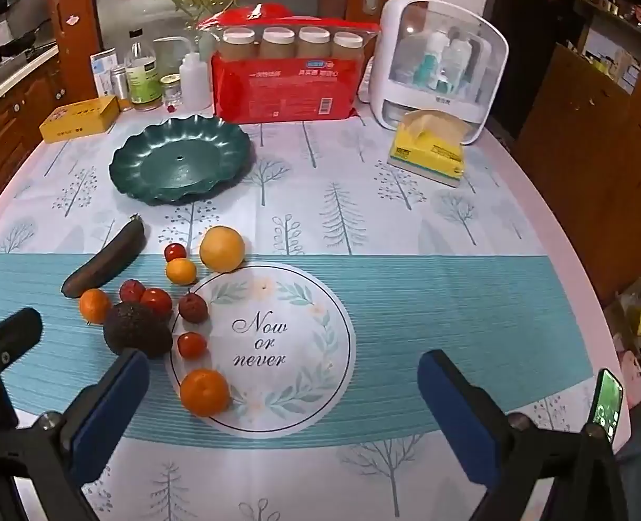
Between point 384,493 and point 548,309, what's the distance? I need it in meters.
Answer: Around 0.356 m.
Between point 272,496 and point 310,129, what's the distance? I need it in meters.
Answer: Around 0.583 m.
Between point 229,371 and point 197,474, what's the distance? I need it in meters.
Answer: Around 0.110 m.
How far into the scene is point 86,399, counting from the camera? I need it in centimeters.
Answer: Approximately 6.9 cm.
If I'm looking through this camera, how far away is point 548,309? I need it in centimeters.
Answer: 39.9 cm, roughly.
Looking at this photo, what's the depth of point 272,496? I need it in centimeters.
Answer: Estimated at 22.9 cm.
